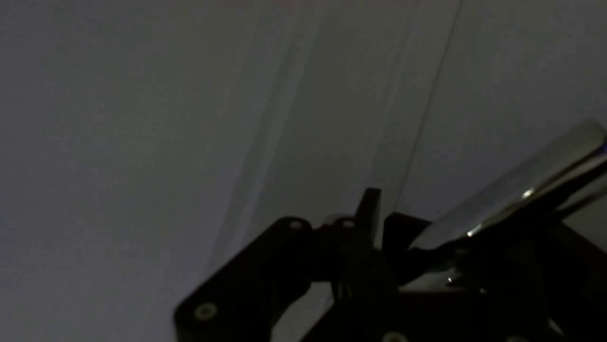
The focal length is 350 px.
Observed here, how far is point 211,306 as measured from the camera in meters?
0.087

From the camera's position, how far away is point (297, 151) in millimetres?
208

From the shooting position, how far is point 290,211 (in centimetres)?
20.4

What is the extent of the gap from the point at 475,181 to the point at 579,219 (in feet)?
0.153

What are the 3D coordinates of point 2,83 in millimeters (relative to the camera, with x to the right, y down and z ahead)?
(-211, -62, 242)

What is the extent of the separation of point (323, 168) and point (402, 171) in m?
0.046

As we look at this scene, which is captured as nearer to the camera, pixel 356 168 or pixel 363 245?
pixel 363 245

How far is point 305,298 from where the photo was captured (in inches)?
4.78

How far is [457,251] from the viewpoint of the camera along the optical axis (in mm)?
105

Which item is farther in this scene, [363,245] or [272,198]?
[272,198]

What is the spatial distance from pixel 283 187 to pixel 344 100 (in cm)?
6.3

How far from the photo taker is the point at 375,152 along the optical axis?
7.94 inches

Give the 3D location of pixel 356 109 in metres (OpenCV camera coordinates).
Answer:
(0.030, -0.037, 0.206)

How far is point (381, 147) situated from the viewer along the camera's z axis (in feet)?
0.660

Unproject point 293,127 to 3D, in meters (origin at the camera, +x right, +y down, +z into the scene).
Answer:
(-0.008, -0.027, 0.210)

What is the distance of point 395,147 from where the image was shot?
0.656 ft

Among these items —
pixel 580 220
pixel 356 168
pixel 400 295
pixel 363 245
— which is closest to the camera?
pixel 400 295

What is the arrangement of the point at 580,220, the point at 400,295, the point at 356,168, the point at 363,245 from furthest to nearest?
the point at 356,168 > the point at 580,220 > the point at 363,245 > the point at 400,295

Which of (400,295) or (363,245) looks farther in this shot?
(363,245)

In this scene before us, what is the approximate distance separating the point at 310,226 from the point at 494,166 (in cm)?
11.8

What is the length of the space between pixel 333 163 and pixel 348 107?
0.034 m

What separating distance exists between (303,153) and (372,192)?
5.9 cm

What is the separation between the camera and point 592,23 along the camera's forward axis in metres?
0.181
